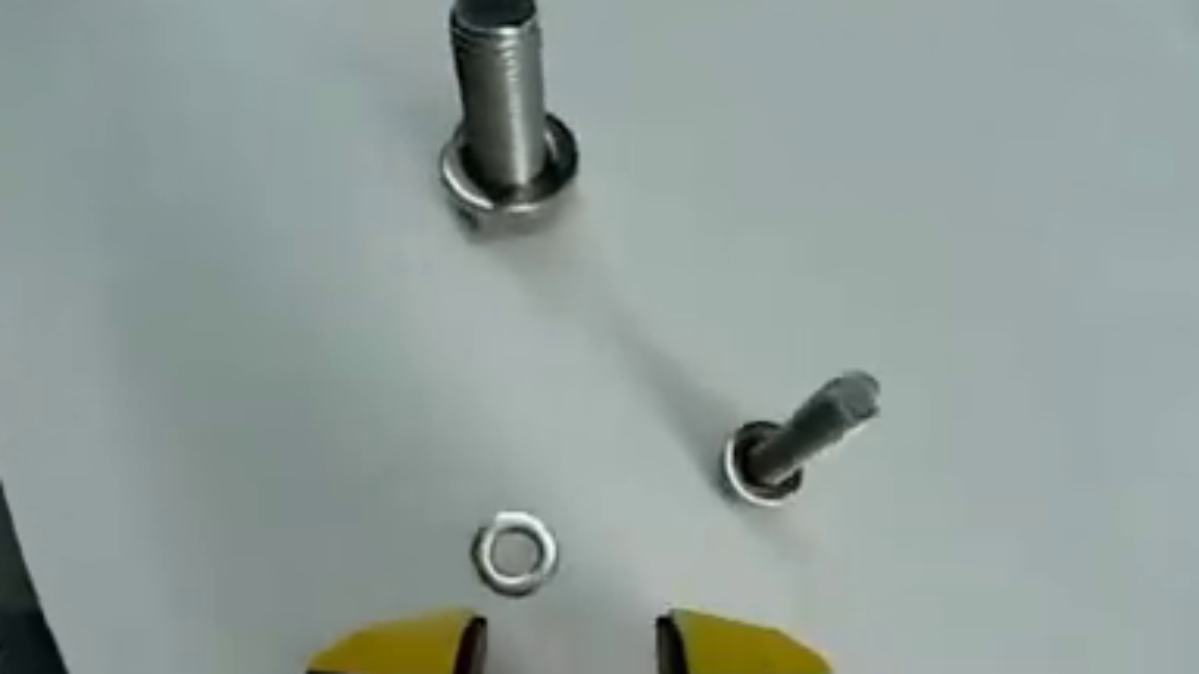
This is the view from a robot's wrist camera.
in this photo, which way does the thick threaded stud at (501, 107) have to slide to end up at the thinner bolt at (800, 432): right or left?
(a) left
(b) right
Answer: b
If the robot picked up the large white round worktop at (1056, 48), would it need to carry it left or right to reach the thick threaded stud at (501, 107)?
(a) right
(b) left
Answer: b
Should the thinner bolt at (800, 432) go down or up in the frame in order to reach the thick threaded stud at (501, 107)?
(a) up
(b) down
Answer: a
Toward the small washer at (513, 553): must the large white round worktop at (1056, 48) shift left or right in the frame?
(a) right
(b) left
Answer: b
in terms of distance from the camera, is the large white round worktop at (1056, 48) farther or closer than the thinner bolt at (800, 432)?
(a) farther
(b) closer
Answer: a
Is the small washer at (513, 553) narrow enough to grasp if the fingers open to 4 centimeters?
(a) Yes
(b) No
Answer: a
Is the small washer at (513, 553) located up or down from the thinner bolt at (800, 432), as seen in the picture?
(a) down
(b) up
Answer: a
